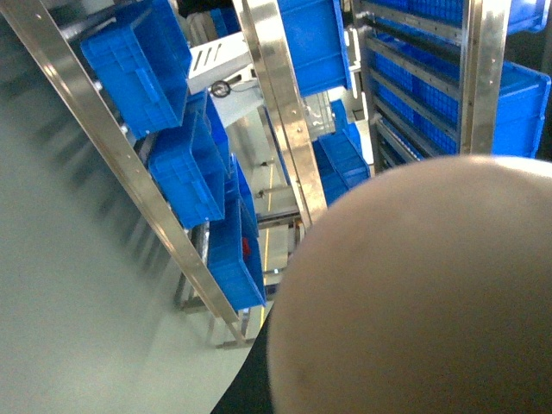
**Roughly how much farther back than the spot at pixel x=408, y=350 is the spot at pixel x=147, y=105 in millimeters? A rough figure will do.**
1022

**The spot at pixel x=406, y=315 and the spot at pixel x=449, y=92: which one is nearer to the camera?**
spot at pixel x=406, y=315

**Quick one: depth of the spot at pixel x=121, y=84 in millimeters? A rough figure will do.**
1037

**Tell me if the spot at pixel x=364, y=263 is nearer to the camera than 200 millimeters. Return a boolean.**
True

**Taking depth into account, what's the distance between the spot at pixel x=159, y=93 and the spot at pixel x=449, y=92 in millimeters? A rough figure will do.**
910

**What's the camera's distance to the spot at pixel x=159, y=93 in millimeters? A rough figure will do.**
1062

**How far apart are the spot at pixel x=408, y=350 and the spot at pixel x=406, y=315 in real space, point to point in millimeters? A rough figure will do.**
6

